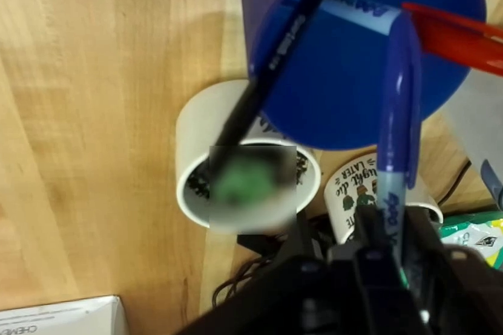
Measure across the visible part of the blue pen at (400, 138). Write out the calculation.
Actual span ≈ 1.3 cm
Edges: (379, 137), (418, 140)
Apparent span = sqrt((418 - 379)^2 + (140 - 137)^2) = 39 px
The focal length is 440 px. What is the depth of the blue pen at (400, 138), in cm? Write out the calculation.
Distance = focal length * actual span / apparent span = 440 * 1.3 / 39 = 14.7 cm
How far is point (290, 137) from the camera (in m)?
0.16
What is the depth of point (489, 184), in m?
0.25
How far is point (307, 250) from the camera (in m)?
0.32
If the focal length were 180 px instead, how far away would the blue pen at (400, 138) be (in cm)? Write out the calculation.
Distance = focal length * actual span / apparent span = 180 * 1.3 / 39 = 6.0 cm
